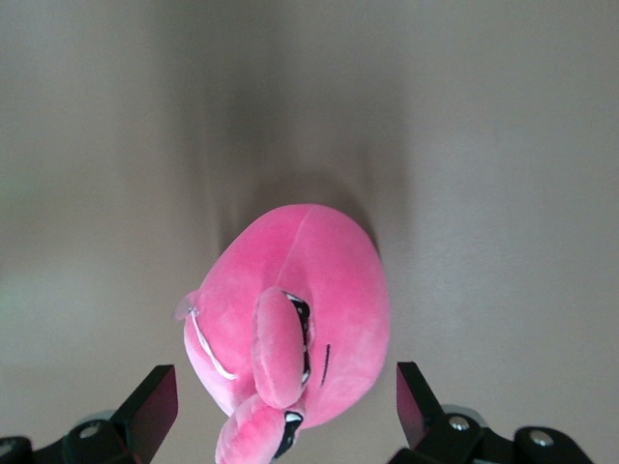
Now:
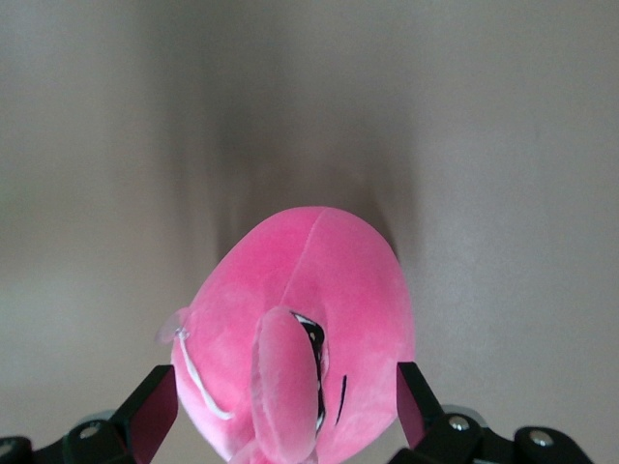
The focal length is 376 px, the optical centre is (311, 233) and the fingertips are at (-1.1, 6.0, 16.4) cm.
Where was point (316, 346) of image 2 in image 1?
[303, 318]
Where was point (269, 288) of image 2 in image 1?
[265, 273]
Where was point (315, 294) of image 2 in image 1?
[303, 278]
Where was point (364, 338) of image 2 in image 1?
[344, 314]
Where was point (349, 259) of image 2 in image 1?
[333, 249]
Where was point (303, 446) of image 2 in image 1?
[292, 391]
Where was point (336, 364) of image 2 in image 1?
[320, 335]
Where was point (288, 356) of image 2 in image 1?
[280, 324]
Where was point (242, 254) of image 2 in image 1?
[242, 245]
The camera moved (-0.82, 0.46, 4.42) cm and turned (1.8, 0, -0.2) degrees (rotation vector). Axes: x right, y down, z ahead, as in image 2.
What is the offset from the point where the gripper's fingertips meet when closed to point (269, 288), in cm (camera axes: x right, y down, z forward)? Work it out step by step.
Same point in image 1: (265, 273)
Lens distortion: small
With the camera's turn undone = (265, 273) rotated by (-1.8, 0, 0.2) degrees = (265, 285)
Disparity in x = 265 - 269 = -4 px, too small to triangulate
Depth ≈ 20.3 cm
Right of the camera = (x - centre x) · depth / focal length = (269 - 311) · 20.3 / 376 = -2.3 cm
Down from the camera = (y - centre y) · depth / focal length = (288 - 233) · 20.3 / 376 = 3.0 cm
From the fingertips = (right, down, depth) - fingertips = (-2.3, 3.0, 20.3) - (-1.1, 6.0, 16.4) = (-1.2, -3.0, 3.9) cm
Between the fingers? no
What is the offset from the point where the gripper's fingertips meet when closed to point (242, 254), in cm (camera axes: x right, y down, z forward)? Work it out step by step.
Same point in image 1: (242, 245)
Lens distortion: small
With the camera's turn undone = (242, 245) rotated by (-1.8, 0, 0.2) degrees = (242, 257)
Disparity in y = 257 - 254 = 3 px, too small to triangulate
Depth ≈ 22.8 cm
Right of the camera = (x - centre x) · depth / focal length = (242 - 311) · 22.8 / 376 = -4.2 cm
Down from the camera = (y - centre y) · depth / focal length = (254 - 233) · 22.8 / 376 = 1.3 cm
From the fingertips = (right, down, depth) - fingertips = (-4.2, 1.3, 22.8) - (-1.1, 6.0, 16.4) = (-3.1, -4.7, 6.4) cm
Between the fingers? no
